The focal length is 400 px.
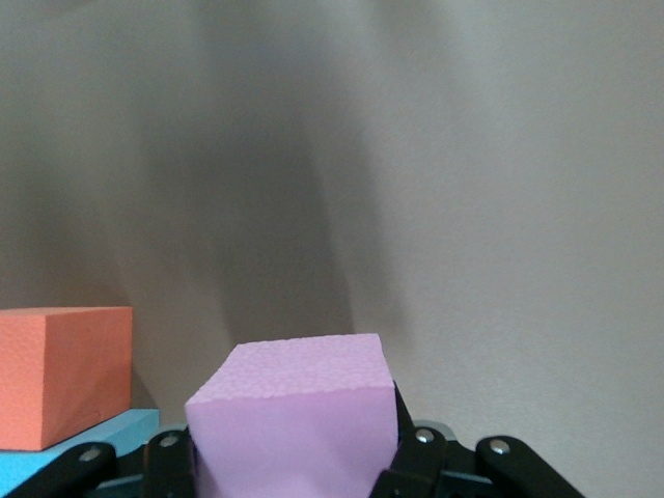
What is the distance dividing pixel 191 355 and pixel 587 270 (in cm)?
22.3

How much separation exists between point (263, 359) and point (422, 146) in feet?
0.489

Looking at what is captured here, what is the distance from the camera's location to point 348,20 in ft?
0.787

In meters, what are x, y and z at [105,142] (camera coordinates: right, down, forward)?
(-0.145, -0.068, 0.252)

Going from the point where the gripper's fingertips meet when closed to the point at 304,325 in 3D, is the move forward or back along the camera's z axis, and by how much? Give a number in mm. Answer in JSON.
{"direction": "forward", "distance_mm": 62}

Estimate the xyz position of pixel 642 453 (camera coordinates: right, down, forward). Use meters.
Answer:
(0.154, 0.101, 0.199)

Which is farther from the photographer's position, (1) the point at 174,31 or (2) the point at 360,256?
(1) the point at 174,31

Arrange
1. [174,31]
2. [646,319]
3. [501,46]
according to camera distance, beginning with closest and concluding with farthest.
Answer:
[646,319] → [501,46] → [174,31]

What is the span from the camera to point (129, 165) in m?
0.248

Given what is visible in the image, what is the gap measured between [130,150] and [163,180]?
3.0 centimetres

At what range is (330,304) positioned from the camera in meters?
0.225

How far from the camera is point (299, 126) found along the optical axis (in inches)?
9.33

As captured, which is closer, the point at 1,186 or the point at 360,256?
the point at 360,256

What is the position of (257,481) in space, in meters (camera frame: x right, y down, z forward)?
(-0.022, 0.065, 0.112)

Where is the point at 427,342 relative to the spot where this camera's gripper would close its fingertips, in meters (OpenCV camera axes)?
(0.061, -0.010, 0.052)

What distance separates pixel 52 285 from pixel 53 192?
0.059m

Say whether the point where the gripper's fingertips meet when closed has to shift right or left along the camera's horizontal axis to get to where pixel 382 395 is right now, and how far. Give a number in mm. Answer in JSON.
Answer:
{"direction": "right", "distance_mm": 24}

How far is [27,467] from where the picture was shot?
0.543 ft

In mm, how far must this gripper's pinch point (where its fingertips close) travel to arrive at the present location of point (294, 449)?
53

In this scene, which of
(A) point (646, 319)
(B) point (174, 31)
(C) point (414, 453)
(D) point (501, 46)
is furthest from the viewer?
(B) point (174, 31)

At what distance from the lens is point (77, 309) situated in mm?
208

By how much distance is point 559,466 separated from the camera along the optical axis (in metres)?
0.202

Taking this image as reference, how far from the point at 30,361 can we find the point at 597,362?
0.888 ft

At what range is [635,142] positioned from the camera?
21.3 centimetres

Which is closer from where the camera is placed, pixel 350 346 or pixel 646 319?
pixel 350 346

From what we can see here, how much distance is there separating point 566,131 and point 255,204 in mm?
179

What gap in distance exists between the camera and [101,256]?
0.804ft
